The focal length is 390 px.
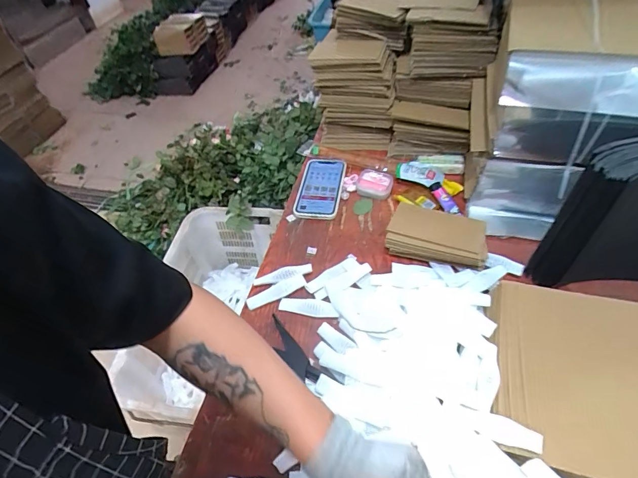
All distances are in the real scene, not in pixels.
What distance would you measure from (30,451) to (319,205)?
0.555 metres

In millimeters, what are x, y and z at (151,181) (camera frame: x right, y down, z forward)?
(-876, -300, 2032)

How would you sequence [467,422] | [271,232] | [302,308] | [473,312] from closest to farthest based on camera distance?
[467,422] → [473,312] → [302,308] → [271,232]

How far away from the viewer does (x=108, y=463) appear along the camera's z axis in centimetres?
23.3

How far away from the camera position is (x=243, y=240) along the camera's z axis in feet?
4.844

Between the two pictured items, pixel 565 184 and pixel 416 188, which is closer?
pixel 565 184

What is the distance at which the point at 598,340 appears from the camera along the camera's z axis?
0.443 m

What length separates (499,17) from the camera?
2.151 ft

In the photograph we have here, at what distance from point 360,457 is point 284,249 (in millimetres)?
379

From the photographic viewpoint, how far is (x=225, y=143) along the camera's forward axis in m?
2.148

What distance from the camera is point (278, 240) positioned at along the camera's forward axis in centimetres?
67.1

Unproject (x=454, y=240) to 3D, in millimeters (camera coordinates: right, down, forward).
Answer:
(202, 3, 581)

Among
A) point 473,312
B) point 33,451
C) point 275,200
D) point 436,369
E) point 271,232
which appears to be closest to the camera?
point 33,451

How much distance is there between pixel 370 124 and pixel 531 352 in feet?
1.681

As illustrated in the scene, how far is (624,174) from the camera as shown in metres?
0.412

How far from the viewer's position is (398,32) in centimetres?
74.9

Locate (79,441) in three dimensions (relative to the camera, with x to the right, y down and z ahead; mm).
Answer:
(-132, 111, 214)

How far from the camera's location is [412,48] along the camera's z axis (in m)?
0.728

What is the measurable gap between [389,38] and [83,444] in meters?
0.808

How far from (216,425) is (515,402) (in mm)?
346

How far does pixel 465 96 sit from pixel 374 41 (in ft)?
0.690

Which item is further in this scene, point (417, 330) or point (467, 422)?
point (417, 330)
